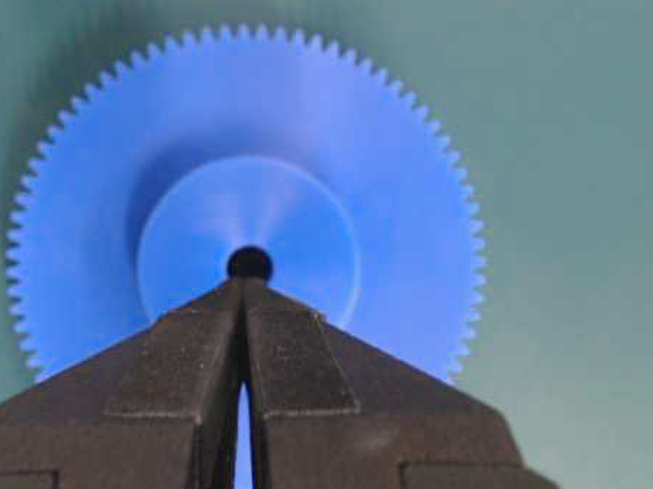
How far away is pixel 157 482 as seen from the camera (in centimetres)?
8.7

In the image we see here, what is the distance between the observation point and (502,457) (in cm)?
9.3

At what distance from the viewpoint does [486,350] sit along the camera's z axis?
0.267 m

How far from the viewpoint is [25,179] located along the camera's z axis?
0.240 metres

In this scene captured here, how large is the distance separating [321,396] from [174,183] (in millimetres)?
148

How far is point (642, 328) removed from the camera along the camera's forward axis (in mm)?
272

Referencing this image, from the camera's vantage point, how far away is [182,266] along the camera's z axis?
0.770ft

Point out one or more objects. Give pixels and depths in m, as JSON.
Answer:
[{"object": "large gear", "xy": [402, 190], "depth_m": 0.251}]

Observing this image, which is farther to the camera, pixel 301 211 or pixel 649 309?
pixel 649 309

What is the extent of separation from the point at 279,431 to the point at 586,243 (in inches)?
7.52

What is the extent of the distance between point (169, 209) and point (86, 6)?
0.065 m

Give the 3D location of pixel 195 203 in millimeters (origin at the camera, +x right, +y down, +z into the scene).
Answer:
(-34, -10, 236)

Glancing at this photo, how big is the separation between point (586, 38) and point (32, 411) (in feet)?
0.714

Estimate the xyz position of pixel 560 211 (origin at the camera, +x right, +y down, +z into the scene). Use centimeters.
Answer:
(6.7, -1.0, 26.9)

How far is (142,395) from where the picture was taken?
10.2 centimetres

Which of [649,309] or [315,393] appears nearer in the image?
[315,393]

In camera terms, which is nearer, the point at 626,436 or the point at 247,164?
the point at 247,164

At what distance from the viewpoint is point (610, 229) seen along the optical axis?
271 millimetres
